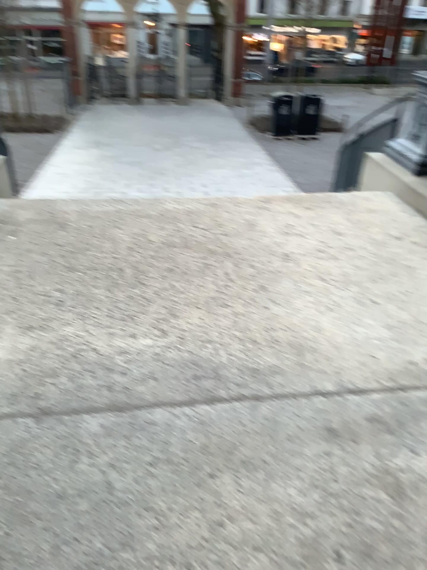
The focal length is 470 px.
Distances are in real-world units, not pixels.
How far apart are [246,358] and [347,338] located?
532 millimetres

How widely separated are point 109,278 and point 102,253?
0.33m

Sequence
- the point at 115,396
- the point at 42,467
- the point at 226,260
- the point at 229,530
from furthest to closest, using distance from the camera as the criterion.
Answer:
the point at 226,260, the point at 115,396, the point at 42,467, the point at 229,530

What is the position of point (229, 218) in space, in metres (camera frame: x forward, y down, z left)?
(3.65, -0.47, -0.13)

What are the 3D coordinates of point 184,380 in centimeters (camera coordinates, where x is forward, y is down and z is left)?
(205, 44, 12)

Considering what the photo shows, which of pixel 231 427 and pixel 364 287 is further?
pixel 364 287

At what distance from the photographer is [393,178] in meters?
4.35

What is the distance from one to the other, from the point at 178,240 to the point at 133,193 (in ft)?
3.13

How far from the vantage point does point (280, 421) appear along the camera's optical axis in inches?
73.6

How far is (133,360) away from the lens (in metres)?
2.16

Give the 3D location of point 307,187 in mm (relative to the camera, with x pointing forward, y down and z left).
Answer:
(4402, -857, -882)

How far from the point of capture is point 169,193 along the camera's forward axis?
403 centimetres

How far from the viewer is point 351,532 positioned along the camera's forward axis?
1483 mm

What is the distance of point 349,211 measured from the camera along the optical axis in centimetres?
380

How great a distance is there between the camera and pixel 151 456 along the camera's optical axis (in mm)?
1712

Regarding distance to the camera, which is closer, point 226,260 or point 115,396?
point 115,396

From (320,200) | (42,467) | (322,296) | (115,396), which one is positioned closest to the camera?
(42,467)

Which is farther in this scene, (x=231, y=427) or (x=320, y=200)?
(x=320, y=200)

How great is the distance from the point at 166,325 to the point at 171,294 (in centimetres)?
31

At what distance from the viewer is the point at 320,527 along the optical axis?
1.49 m

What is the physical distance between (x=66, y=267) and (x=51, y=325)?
2.02ft

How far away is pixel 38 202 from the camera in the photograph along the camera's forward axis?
12.4 feet

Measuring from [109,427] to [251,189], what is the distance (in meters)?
2.77
